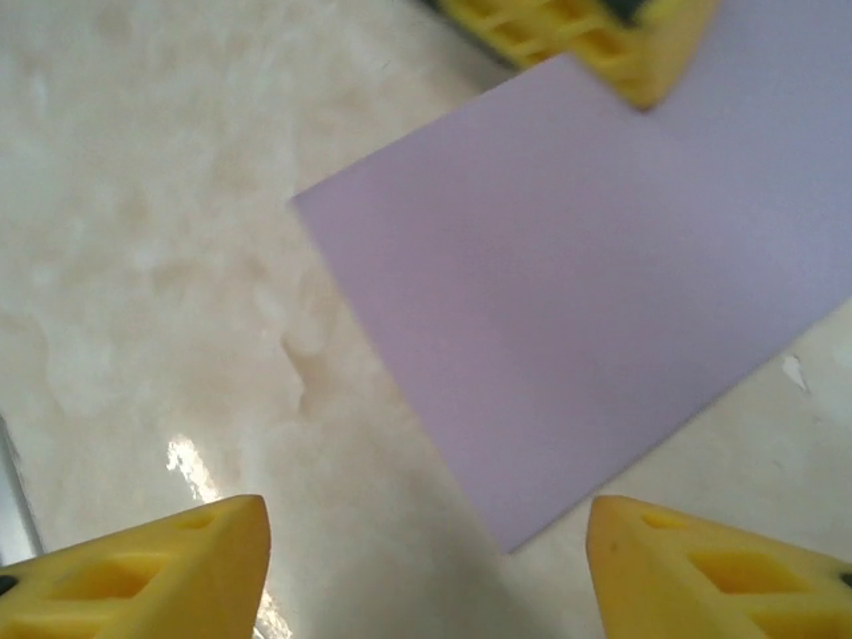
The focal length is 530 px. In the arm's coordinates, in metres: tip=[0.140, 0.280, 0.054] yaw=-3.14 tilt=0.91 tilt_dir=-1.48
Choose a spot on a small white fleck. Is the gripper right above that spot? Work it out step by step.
Small white fleck: at (791, 366)
Spot straight below the gripper: (448, 540)
Offset right in the image ≈ 0.097 m
Offset up in the image ≈ 0.044 m
Image right, in the arm's axes = (cos(yaw), sin(yaw)) = (cos(-3.14), sin(-3.14)) = (-1.000, -0.002)
Image up, in the arm's axes = (-sin(yaw), cos(yaw)) = (0.002, -1.000)
Move = offset right × image right + offset up × image up = 0.097 × (-1.000, -0.002) + 0.044 × (0.002, -1.000) = (-0.097, -0.044) m
Goal = tip + move = (0.140, 0.280) + (-0.097, -0.044) = (0.043, 0.236) m
Distance to move = √((-0.097)² + (-0.044)²) = 0.107 m
Lined up (within 0.02 m)? 0.107 ≥ 0.02, so no
